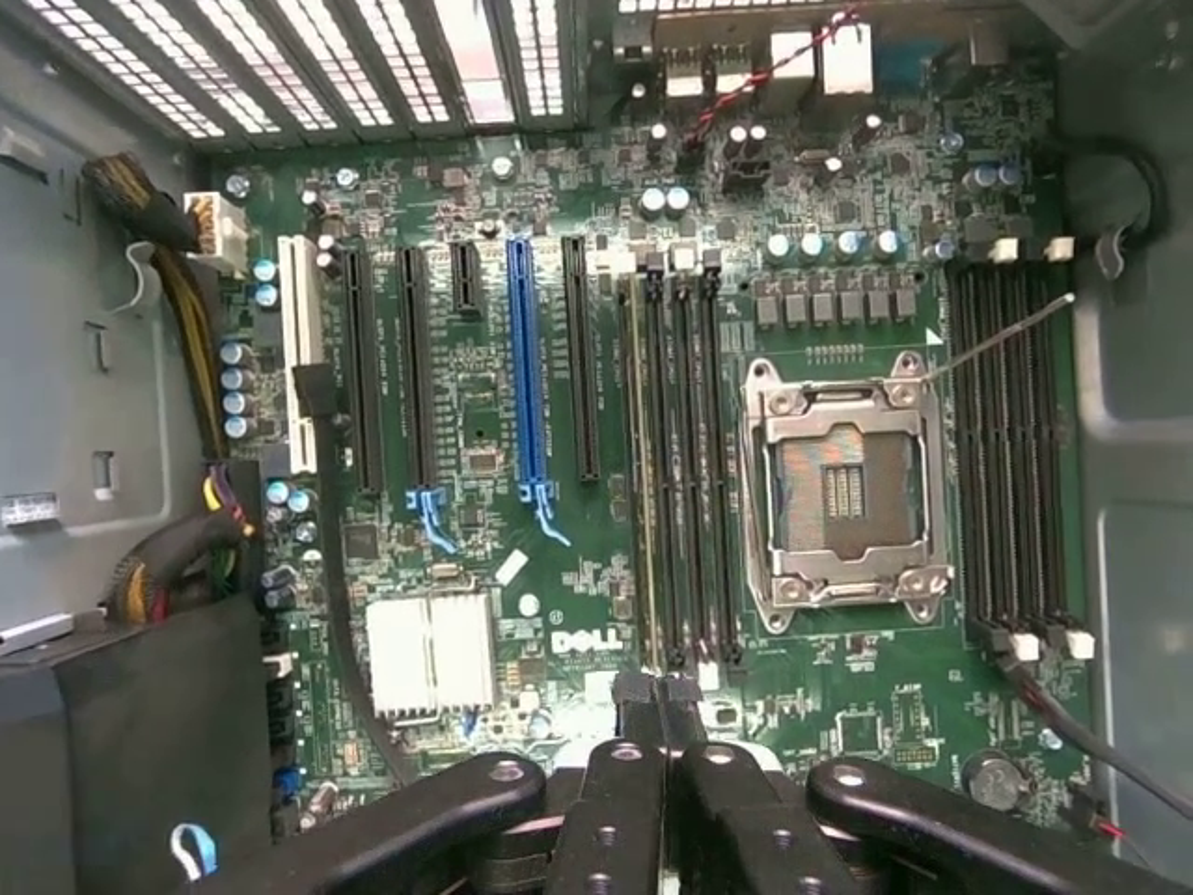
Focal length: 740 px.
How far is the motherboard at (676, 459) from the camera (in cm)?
28.2
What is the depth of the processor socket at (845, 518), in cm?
27.7
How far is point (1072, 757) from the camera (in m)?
0.283
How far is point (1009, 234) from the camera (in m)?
0.275
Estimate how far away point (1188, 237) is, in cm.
23.0
